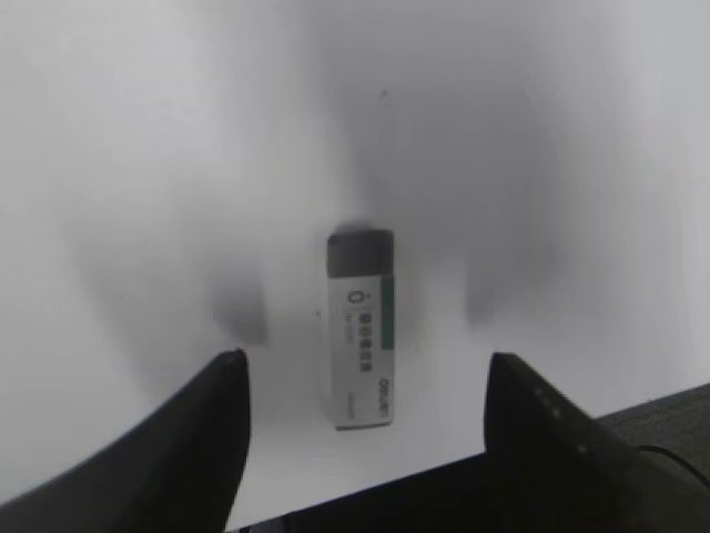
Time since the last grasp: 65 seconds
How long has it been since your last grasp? 65 seconds.
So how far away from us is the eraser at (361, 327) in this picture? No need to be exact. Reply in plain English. Somewhere near 0.13 m.
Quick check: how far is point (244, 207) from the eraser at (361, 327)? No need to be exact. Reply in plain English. roughly 0.04 m
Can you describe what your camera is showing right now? A small eraser in a mostly white and green sleeve, with its dark end exposed, lies on a plain pale surface. My two dark gripper fingers show at the lower left and lower right, and there are soft shadows across the surface. Beyond the edge of the pale surface, the bottom of the view is dark, with a thin cable at the right.
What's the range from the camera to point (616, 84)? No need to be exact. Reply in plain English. 0.12 m.
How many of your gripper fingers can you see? Two fingers.
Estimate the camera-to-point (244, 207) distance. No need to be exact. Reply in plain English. 0.12 m.
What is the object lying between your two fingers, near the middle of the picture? It's an eraser in a printed paper sleeve.
